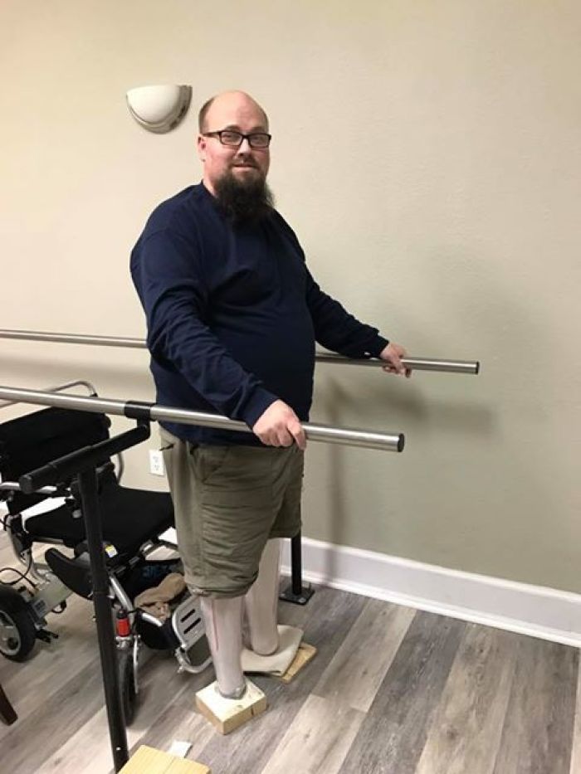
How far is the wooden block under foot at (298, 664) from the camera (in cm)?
189.6
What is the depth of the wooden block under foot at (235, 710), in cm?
168.8
